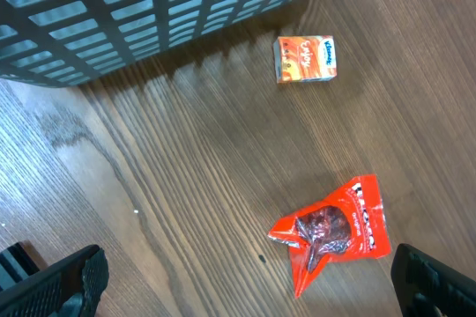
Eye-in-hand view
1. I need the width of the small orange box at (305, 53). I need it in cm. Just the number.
7.6
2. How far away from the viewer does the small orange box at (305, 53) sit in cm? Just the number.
34.6
